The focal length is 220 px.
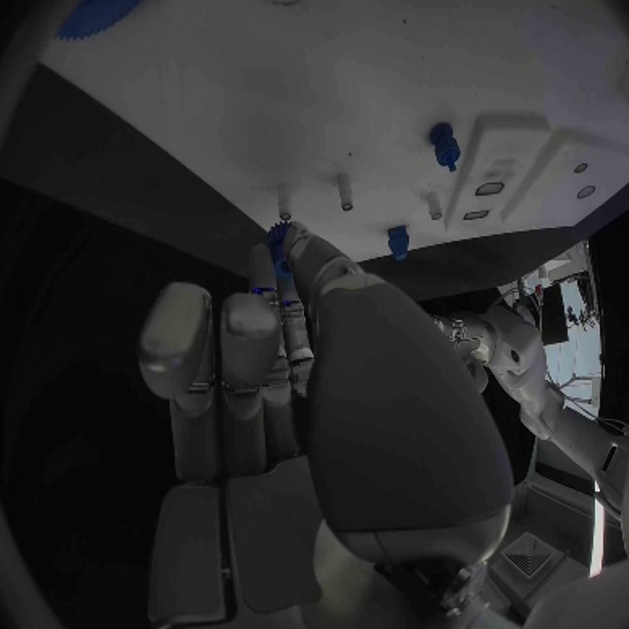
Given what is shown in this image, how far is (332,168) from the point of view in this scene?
0.414 feet

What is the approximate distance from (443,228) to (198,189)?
23.2 cm

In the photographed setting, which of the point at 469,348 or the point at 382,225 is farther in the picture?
the point at 469,348

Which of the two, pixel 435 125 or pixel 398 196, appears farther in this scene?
pixel 398 196

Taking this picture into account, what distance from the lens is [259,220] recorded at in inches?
6.78

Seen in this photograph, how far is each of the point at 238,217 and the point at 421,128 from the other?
0.469ft

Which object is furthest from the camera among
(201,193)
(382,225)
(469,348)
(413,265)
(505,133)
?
(413,265)

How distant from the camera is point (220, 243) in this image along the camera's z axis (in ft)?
0.681

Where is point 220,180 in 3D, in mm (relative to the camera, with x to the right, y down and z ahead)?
(-61, -69, 123)

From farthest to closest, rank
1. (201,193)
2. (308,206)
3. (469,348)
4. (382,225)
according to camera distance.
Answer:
(469,348) → (382,225) → (308,206) → (201,193)

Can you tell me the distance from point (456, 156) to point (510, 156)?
0.046 m

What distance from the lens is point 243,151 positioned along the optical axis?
0.106m

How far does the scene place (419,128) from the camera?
0.095 meters

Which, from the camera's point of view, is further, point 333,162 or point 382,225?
point 382,225

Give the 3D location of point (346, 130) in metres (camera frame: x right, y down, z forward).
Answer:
(0.015, -0.079, 0.099)

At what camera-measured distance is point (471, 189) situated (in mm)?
126

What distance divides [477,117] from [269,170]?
12.5 cm

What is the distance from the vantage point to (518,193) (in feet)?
0.406

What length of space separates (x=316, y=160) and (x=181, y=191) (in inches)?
3.66

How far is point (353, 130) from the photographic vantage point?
0.325 ft

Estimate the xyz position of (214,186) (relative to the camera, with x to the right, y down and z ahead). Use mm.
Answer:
(-67, -68, 128)

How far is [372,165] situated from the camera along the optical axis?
124 mm

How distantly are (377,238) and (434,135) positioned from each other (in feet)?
0.430
